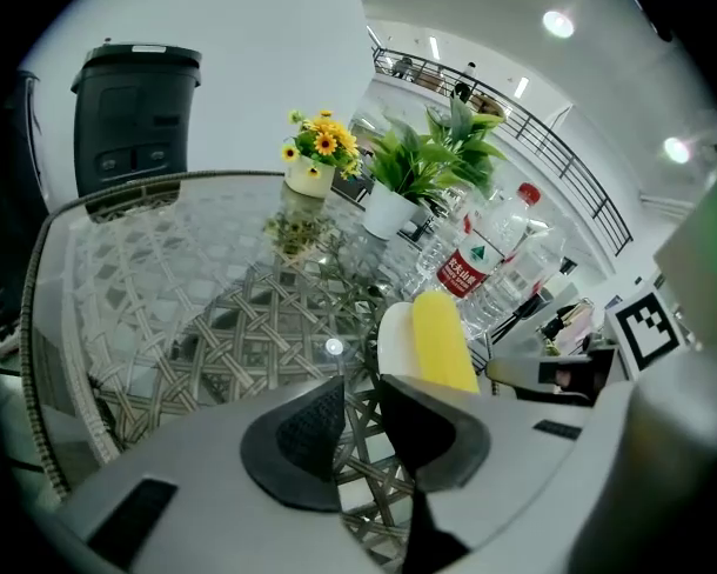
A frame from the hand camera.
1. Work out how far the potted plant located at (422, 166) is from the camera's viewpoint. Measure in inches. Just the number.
10.4
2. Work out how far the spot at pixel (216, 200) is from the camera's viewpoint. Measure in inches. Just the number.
8.8
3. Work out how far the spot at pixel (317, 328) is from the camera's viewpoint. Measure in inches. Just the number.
6.5
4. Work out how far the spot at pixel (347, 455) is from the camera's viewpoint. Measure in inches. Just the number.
3.8
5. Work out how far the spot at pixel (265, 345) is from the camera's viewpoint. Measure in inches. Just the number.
5.1
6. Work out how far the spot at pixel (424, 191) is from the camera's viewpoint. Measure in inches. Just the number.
11.7
